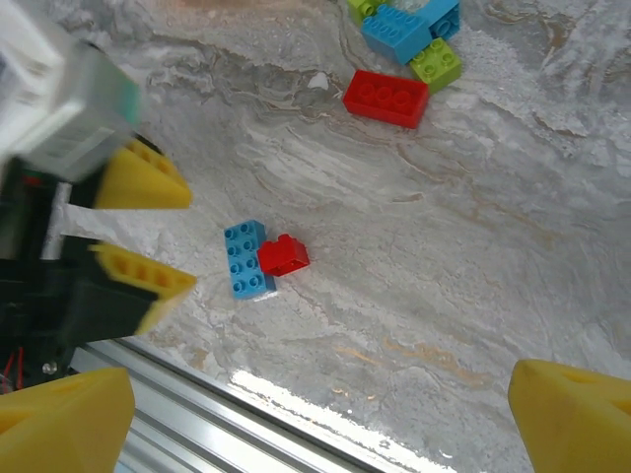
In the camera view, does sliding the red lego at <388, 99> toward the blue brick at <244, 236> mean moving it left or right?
left
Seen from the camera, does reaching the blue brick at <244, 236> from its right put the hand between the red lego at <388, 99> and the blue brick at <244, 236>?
yes
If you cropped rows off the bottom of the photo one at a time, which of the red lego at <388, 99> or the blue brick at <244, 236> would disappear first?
the blue brick
